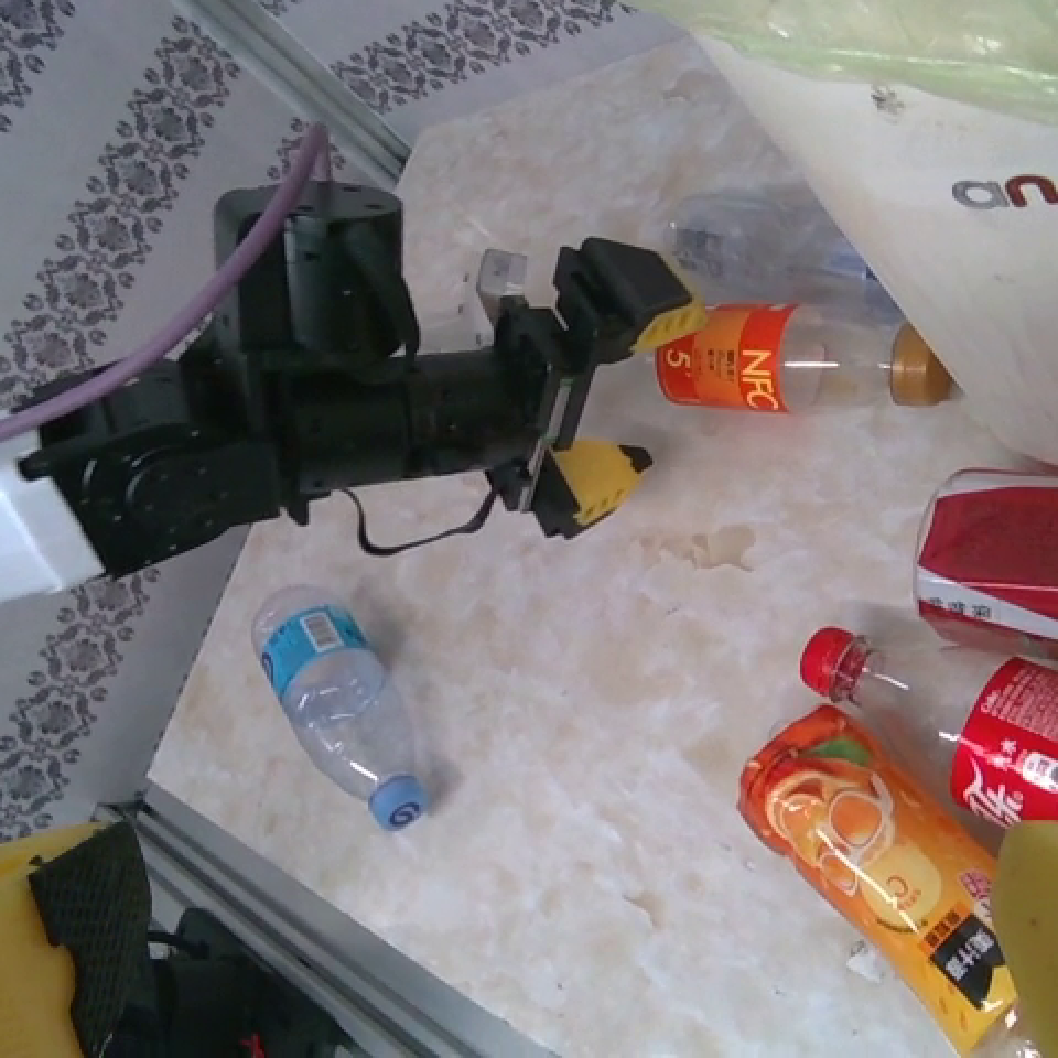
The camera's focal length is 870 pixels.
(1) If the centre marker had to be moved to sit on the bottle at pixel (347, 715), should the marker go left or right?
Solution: Left.
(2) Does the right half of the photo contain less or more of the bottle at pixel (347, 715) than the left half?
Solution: Less.
